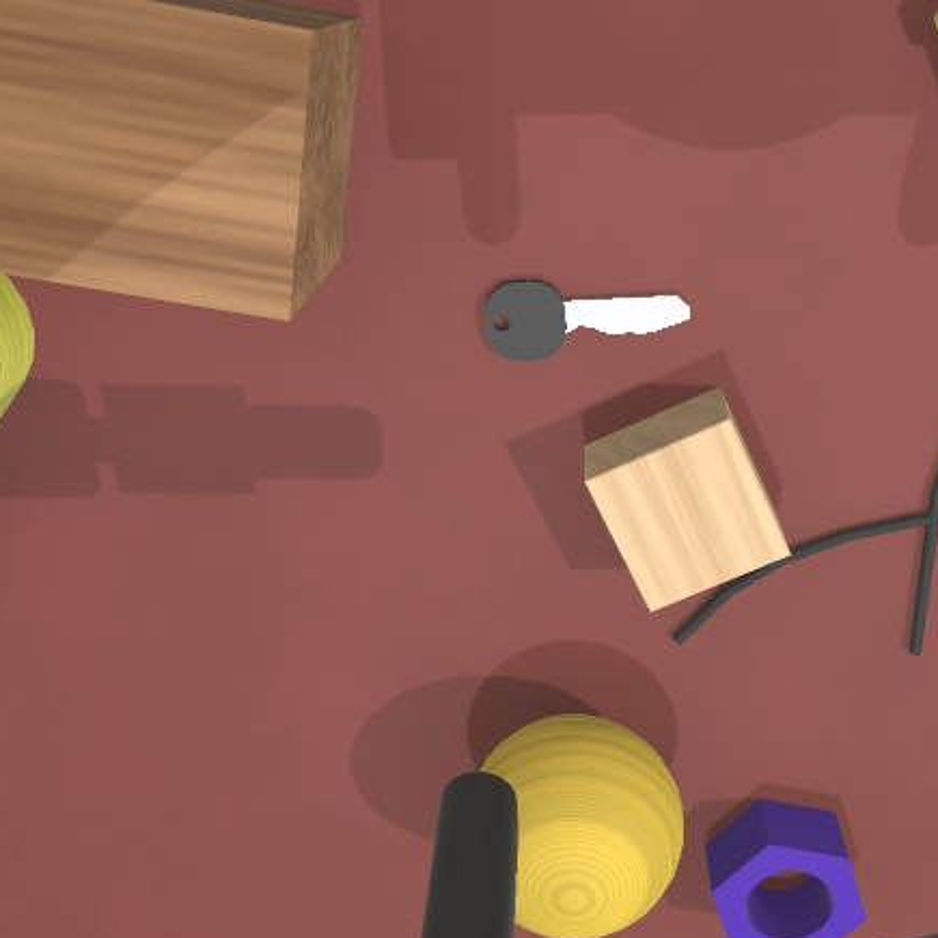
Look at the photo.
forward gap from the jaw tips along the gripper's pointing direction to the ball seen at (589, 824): 9.1 centimetres.
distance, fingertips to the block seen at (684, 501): 11.8 centimetres.
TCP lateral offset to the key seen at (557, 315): Left: 3.1 centimetres.
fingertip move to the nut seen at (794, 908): Right: 3.6 centimetres, then down: 13.8 centimetres, then forward: 13.1 centimetres.
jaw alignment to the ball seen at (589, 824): Left: 2.4 centimetres, then down: 7.5 centimetres.
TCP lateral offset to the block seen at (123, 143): Left: 11.0 centimetres.
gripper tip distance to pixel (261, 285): 13.7 centimetres.
